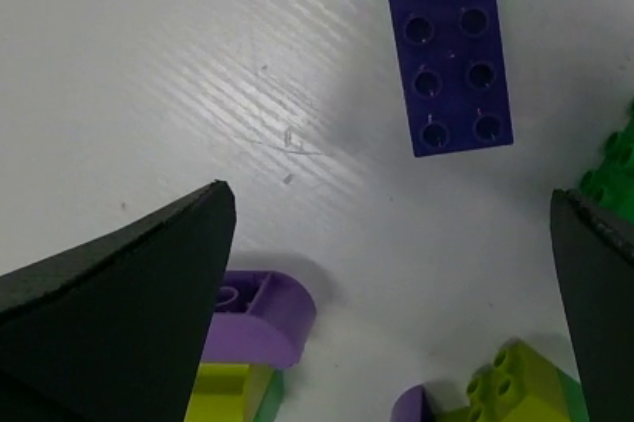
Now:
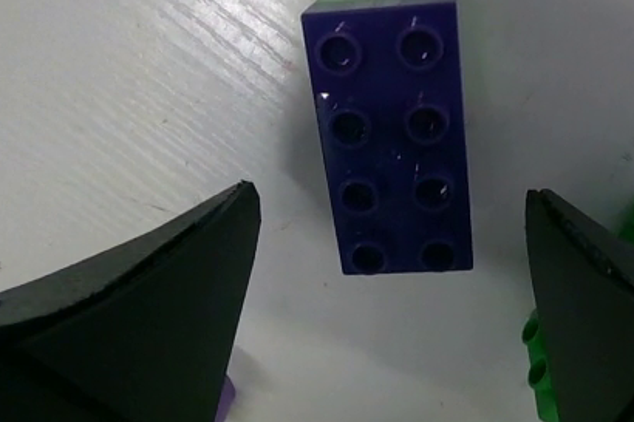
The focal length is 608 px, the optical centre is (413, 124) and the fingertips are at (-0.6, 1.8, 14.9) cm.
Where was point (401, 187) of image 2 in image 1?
[457, 74]
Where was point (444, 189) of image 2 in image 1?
[489, 72]
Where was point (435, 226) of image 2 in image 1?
[484, 103]
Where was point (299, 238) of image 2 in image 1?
[368, 158]
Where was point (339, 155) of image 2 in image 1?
[412, 52]
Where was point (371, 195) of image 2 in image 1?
[437, 82]
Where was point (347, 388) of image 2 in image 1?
[411, 296]
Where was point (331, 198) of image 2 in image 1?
[405, 91]
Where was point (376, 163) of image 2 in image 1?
[438, 58]
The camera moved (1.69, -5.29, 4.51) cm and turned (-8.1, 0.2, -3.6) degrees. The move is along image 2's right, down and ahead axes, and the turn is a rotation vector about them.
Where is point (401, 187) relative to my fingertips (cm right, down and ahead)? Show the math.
Match in image 1: (457, 74)
Lens distortion: small
Without the rotation = (457, 74) rotated by (8.1, -0.2, 3.6) degrees = (462, -11)
Shift in y = -11 - 187 = -198 px
Pixels from centre = -11 - 124 = -135 px
Depth = (focal length × move down - pixels from centre × move ahead) / shift = (608 × (-5.29) - (-135) × 4.51) / (-198) = (-3216.32 - (-608.85)) / (-198) = -2607.47 / (-198) = 13.2 cm
Right of the camera = (x - centre x) × depth / focal length = (401 - 413) × 13.2 / 608 = -0.3 cm
Down from the camera = (y - centre y) × depth / focal length = (187 - 124) × 13.2 / 608 = 1.4 cm
Offset = (right, down, depth) - fingertips = (-0.3, 1.4, 13.2) - (-0.6, 1.8, 14.9) = (0.3, -0.4, -1.7) cm
Between the fingers? maybe
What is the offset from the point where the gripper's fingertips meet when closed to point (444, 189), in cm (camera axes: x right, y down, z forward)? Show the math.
Match in image 1: (489, 72)
Lens distortion: small
Without the rotation = (489, 72) rotated by (8.1, -0.2, 3.6) degrees = (494, -11)
Shift in y = -11 - 189 = -200 px
Pixels from centre = -11 - 124 = -135 px
Depth = (focal length × move down - pixels from centre × move ahead) / shift = (608 × (-5.29) - (-135) × 4.51) / (-200) = (-3216.32 - (-608.85)) / (-200) = -2607.47 / (-200) = 13.0 cm
Right of the camera = (x - centre x) × depth / focal length = (444 - 413) × 13.0 / 608 = 0.7 cm
Down from the camera = (y - centre y) × depth / focal length = (189 - 124) × 13.0 / 608 = 1.4 cm
Offset = (right, down, depth) - fingertips = (0.7, 1.4, 13.0) - (-0.6, 1.8, 14.9) = (1.3, -0.4, -1.9) cm
Between the fingers? maybe
